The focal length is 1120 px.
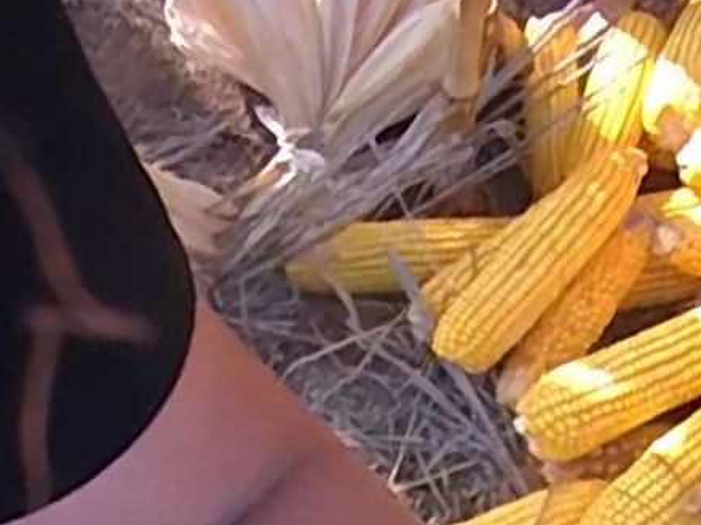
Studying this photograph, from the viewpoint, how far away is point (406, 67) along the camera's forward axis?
3.014 feet

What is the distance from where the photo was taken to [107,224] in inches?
11.43

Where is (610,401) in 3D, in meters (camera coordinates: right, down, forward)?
(0.171, 0.091, 0.721)

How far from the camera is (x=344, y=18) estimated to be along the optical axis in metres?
0.893

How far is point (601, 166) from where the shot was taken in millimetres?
797

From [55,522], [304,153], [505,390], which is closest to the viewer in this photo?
[55,522]

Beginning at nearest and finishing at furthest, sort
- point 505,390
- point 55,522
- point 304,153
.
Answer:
point 55,522, point 505,390, point 304,153

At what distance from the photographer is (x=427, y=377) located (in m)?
0.818

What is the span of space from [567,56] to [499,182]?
0.124 meters

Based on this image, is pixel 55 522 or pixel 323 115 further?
pixel 323 115

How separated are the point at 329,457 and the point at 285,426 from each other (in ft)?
0.052

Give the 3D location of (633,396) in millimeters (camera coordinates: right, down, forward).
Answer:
(188, 89, 728)

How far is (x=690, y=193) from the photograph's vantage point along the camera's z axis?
90.5cm

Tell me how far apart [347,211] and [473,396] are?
0.548ft

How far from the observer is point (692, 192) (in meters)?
0.897

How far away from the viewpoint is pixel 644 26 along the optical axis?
95.4 centimetres

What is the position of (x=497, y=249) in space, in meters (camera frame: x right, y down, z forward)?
(0.111, -0.010, 0.836)

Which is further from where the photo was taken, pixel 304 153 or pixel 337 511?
pixel 304 153

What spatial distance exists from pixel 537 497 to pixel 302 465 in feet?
1.488

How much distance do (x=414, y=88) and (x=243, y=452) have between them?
2.053ft

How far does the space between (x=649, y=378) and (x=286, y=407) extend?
17.90 inches

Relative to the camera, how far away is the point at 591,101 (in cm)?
91.5

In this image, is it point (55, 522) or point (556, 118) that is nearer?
point (55, 522)
